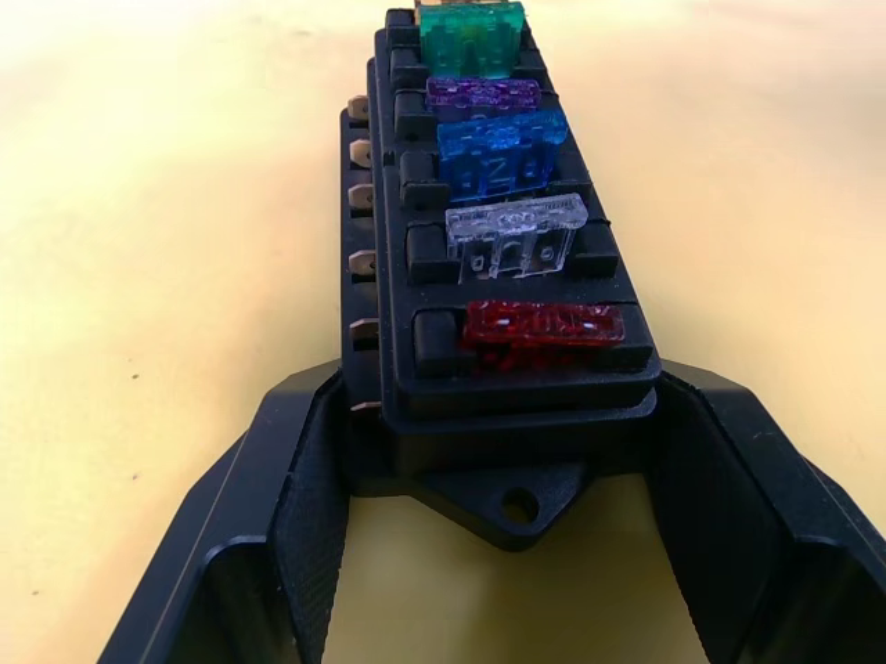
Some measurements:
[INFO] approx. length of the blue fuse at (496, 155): 2 cm
